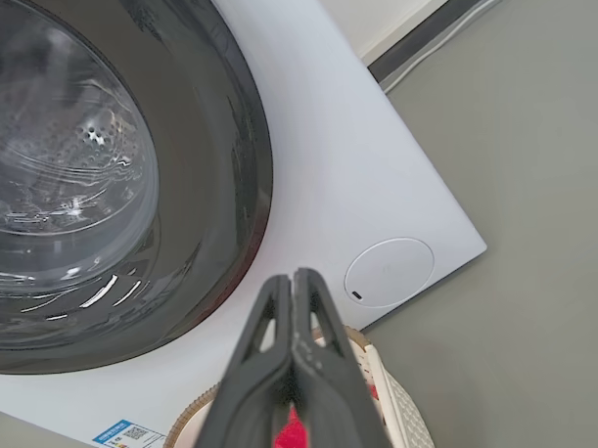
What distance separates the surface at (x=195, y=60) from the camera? 328 mm.
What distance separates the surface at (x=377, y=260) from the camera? 540 mm.
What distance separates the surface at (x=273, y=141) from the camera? 420 mm.
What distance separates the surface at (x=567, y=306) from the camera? 509 mm.
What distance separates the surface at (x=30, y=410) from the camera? 624 mm.
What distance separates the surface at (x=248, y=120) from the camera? 360 mm.
